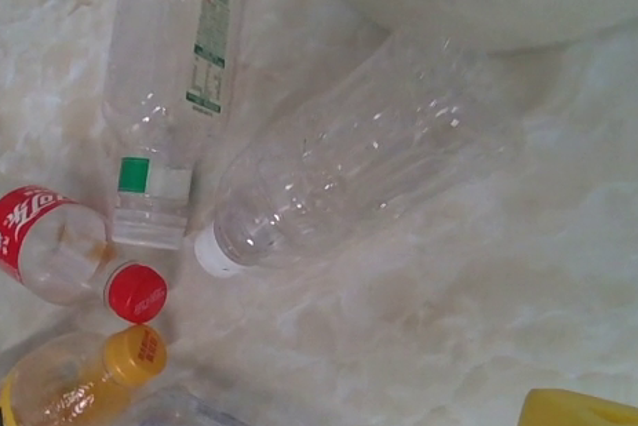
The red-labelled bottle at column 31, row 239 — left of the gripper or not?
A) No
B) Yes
B) Yes
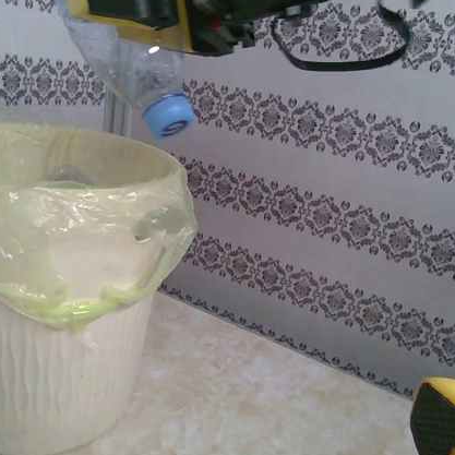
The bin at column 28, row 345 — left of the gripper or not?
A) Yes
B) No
A) Yes
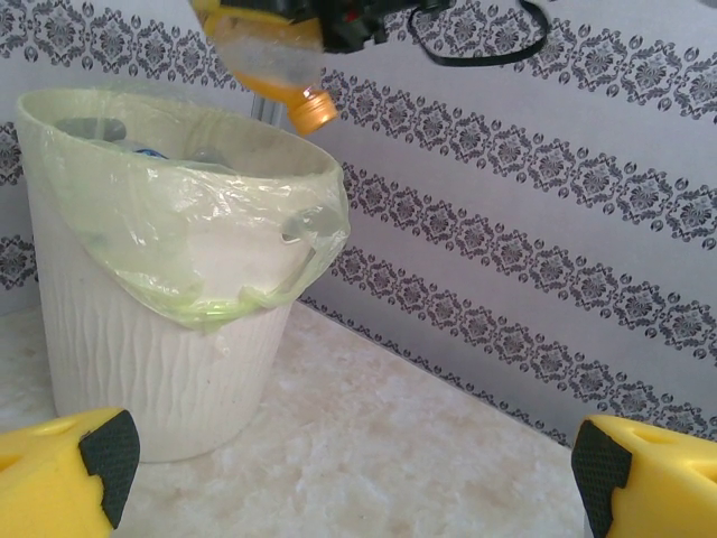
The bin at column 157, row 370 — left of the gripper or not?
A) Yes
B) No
A) Yes
